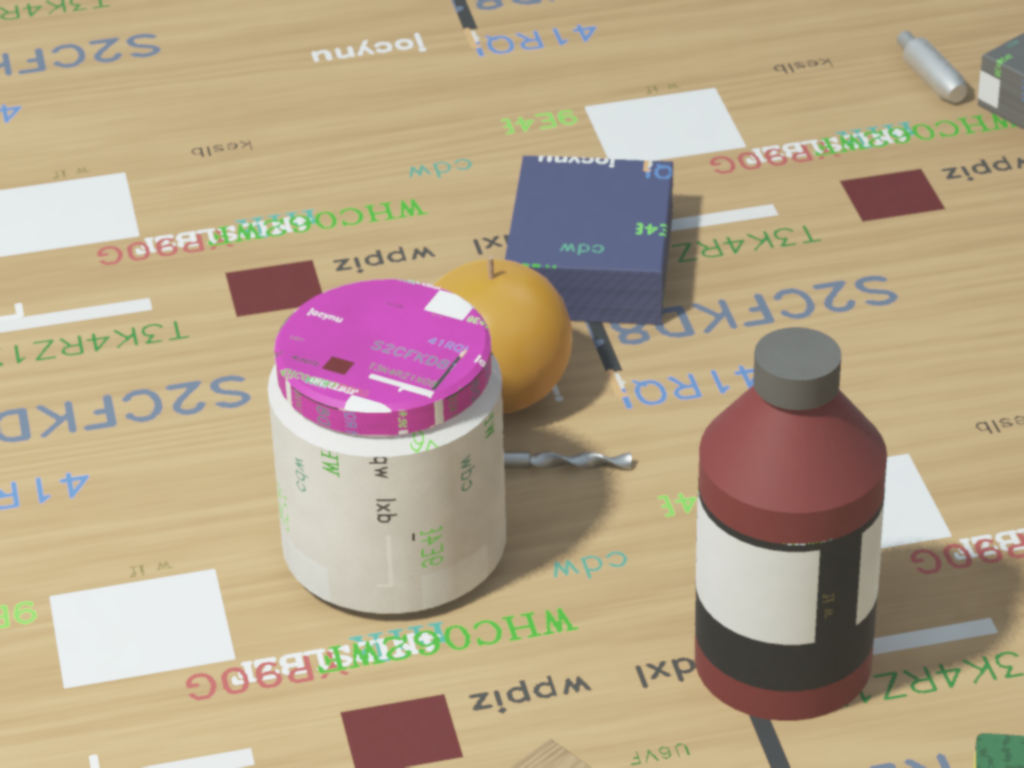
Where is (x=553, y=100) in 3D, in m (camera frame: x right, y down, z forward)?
(0.020, -0.135, 1.417)

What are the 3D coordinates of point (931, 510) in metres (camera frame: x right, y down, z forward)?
(0.166, 0.050, 1.177)

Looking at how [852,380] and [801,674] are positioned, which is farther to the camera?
[852,380]

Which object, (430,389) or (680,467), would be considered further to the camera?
(680,467)

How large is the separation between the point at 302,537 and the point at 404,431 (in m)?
0.07

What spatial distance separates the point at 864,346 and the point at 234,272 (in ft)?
0.92

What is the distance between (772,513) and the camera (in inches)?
40.39

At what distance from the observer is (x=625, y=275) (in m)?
1.26

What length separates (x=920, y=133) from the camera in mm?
1388

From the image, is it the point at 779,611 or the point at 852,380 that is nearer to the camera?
the point at 779,611

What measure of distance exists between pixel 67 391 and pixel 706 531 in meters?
0.32

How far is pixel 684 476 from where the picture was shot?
47.10 inches

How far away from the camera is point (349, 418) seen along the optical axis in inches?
42.32

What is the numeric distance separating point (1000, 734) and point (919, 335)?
268mm

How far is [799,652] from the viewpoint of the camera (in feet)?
3.49

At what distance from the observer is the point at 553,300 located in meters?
1.21

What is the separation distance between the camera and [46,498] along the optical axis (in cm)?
119.4
